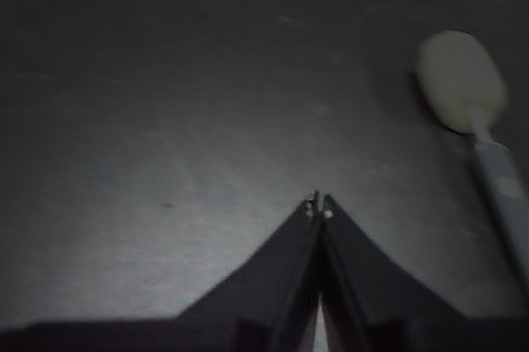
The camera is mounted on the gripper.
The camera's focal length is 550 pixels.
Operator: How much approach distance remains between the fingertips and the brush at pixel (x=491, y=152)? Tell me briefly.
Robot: Something like 19.3 centimeters.
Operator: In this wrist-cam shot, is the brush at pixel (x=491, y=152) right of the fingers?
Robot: Yep
